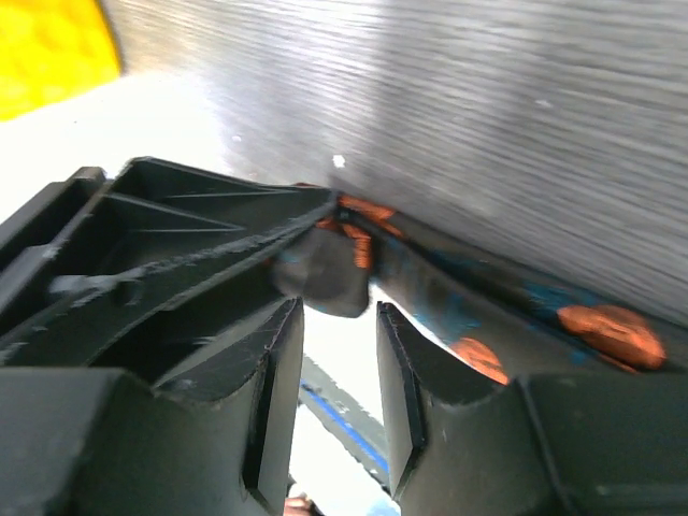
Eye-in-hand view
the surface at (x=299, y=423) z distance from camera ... 46.3 centimetres
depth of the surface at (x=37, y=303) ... 11.6 centimetres
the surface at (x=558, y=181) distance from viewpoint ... 9.9 centimetres
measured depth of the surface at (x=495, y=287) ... 12.4 centimetres
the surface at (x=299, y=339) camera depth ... 12.9 centimetres
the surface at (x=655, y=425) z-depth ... 3.2 centimetres
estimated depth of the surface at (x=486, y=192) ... 11.7 centimetres
